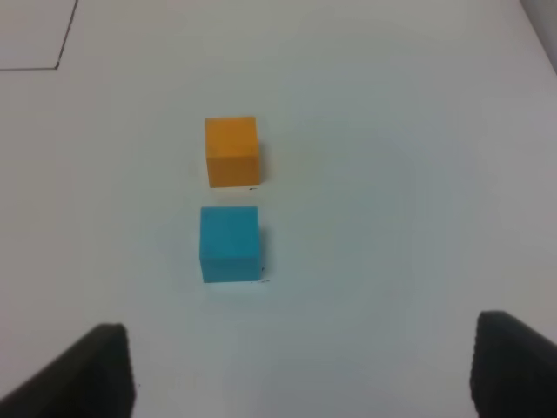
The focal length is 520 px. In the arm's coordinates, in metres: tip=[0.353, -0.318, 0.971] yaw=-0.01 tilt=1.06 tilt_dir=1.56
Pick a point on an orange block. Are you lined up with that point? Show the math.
Orange block: at (231, 151)
Going straight down, the gripper lands: below the image
Offset right in the image ≈ -0.039 m
Offset up in the image ≈ 0.239 m
Image right, in the arm's axes = (cos(yaw), sin(yaw)) = (cos(-0.01), sin(-0.01)) = (1.000, -0.010)
Image up, in the arm's axes = (-sin(yaw), cos(yaw)) = (0.010, 1.000)
Move = offset right × image right + offset up × image up = -0.039 × (1.000, -0.010) + 0.239 × (0.010, 1.000) = (-0.037, 0.239) m
New position = tip + move = (0.353, -0.318) + (-0.037, 0.239) = (0.316, -0.079) m
Distance to move = √((-0.037)² + 0.239²) = 0.242 m
Lined up (within 0.02 m)? 0.242 ≥ 0.02, so no
